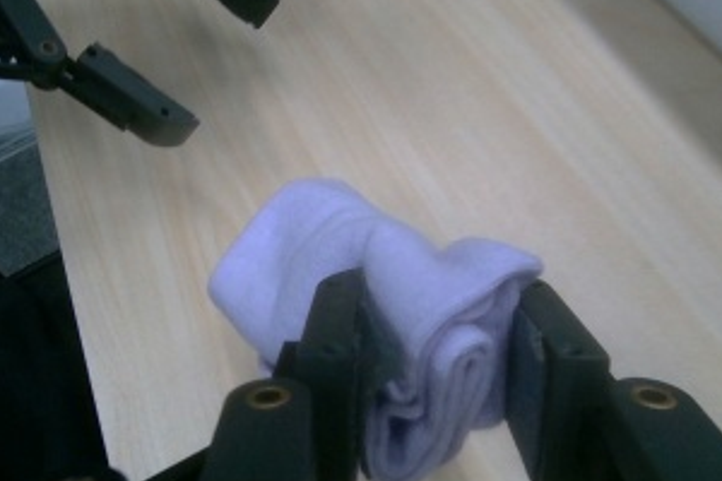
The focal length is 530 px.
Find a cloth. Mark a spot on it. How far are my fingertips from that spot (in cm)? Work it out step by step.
Where the fingertips would meet: at (420, 307), depth ≈ 11.2 cm
Cloth: at (446, 292), depth ≈ 8.8 cm
Forward = object depth − fingertip depth = 8.8 − 11.2 = -2.4 cm
Right of the fingertips ≈ 0.2 cm
Down from the fingertips ≈ -0.4 cm
Distance = √(forward² + right² + down²) = √((-2.4)² + 0.2² + (-0.4)²) = 2.4 cm
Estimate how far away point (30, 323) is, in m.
0.300
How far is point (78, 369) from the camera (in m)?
0.280
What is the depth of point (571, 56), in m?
0.212
